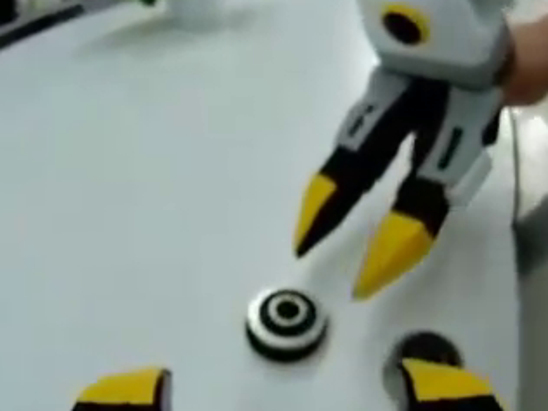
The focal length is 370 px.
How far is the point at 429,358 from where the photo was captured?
164mm

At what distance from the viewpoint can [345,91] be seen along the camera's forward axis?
17.96 inches

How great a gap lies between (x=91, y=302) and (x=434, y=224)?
8.15 inches

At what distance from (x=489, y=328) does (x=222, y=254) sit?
183 mm

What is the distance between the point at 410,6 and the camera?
0.487 ft

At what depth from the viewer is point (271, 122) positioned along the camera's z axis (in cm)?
38.4

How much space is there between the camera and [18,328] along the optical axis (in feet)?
0.62

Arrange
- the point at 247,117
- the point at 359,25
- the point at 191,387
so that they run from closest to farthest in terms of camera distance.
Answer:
the point at 191,387 → the point at 247,117 → the point at 359,25

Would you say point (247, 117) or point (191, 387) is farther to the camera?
point (247, 117)

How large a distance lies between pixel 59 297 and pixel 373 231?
0.23 metres

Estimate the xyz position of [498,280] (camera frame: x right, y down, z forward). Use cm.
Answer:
(15.9, 5.4, 22.4)

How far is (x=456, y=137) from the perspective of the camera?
17.2 centimetres

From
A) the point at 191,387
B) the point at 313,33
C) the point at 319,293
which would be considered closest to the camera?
the point at 191,387

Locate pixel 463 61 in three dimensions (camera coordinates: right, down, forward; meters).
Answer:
(0.095, -0.072, 0.157)

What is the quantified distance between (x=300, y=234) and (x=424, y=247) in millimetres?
70

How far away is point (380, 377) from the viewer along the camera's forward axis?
0.18 meters

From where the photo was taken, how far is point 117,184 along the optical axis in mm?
303

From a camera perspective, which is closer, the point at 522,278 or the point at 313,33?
the point at 522,278

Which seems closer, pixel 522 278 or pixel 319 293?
pixel 319 293

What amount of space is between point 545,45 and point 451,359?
21.0 centimetres

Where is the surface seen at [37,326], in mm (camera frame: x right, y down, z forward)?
(-151, 78, 191)

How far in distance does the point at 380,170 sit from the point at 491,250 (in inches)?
4.60

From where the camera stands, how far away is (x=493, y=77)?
0.540 ft
